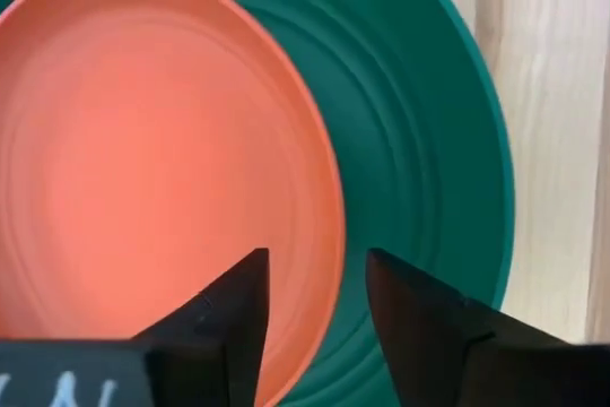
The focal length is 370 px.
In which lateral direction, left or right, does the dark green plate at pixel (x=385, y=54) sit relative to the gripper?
right
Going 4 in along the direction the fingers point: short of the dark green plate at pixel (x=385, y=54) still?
no
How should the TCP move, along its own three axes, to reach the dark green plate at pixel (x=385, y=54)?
right 1.2 in, up 2.5 in, forward 2.3 in
